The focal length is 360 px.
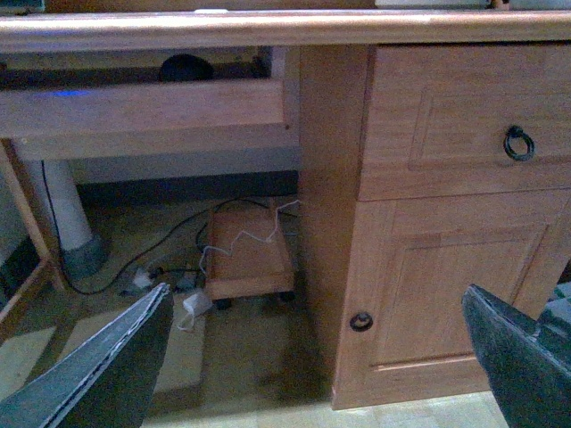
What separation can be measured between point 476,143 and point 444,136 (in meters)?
0.049

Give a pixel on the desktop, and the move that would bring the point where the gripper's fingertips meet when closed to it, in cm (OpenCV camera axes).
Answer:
(268, 28), offset (-2.6, -21.7, 26.1)

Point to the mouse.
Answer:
(185, 68)

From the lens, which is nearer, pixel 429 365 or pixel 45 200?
pixel 429 365

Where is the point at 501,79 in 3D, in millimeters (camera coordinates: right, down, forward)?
(260, -167, 424)

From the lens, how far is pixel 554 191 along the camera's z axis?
530mm

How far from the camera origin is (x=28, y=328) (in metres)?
0.995

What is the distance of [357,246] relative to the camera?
545mm

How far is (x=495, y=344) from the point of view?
87 mm

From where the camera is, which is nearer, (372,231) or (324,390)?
(372,231)

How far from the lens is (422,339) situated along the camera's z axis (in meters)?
0.682

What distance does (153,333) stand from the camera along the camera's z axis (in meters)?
0.088

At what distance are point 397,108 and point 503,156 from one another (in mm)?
179

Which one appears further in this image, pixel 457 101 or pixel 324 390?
pixel 324 390

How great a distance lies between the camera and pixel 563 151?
49.1cm

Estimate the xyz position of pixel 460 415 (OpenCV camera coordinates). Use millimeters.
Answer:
(385, 433, 774)

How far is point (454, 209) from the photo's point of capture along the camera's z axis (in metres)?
0.526

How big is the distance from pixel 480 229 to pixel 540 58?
0.250m

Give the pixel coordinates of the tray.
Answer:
[134, 107]

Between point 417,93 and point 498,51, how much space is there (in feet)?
0.326
